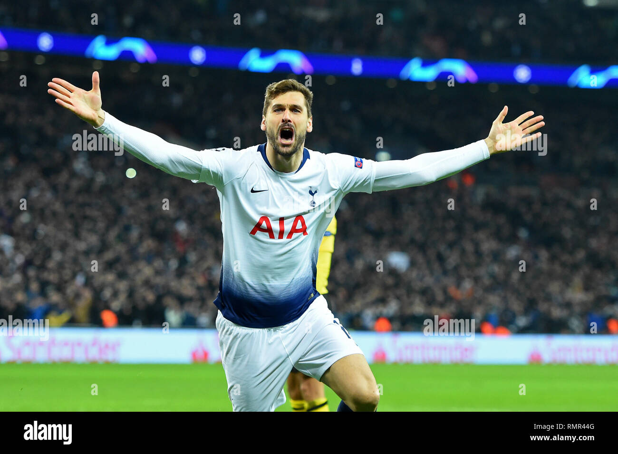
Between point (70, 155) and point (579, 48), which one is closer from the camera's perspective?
point (70, 155)

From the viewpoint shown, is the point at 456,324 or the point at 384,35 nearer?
the point at 456,324

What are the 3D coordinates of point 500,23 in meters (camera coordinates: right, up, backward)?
(8.21, 8.72, -31.97)

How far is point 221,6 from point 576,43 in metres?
15.0

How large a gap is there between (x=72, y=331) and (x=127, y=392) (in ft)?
20.0

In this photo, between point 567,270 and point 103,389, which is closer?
point 103,389

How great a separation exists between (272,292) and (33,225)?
18899 mm

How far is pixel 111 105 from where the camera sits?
2909cm

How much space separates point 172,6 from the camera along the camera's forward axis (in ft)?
93.9

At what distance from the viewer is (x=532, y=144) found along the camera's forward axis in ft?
97.9

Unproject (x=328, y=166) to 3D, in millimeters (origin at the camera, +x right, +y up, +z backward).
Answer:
(154, 481, -5961)

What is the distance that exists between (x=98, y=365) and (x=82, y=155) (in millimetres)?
10903

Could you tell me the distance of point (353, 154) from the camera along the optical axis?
30891 mm

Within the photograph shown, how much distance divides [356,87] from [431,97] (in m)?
3.94

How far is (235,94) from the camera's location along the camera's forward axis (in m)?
31.2

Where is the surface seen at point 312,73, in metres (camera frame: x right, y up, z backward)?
(0.12, 5.83, -28.31)

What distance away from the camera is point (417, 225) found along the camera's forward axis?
2741 centimetres

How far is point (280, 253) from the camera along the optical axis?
5.65 meters

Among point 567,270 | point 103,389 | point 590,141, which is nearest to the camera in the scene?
point 103,389

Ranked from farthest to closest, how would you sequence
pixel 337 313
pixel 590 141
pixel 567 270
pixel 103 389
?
pixel 590 141, pixel 567 270, pixel 337 313, pixel 103 389

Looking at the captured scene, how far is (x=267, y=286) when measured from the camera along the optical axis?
5.68 meters

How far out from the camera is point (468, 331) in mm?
22422

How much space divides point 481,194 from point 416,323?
10862 millimetres
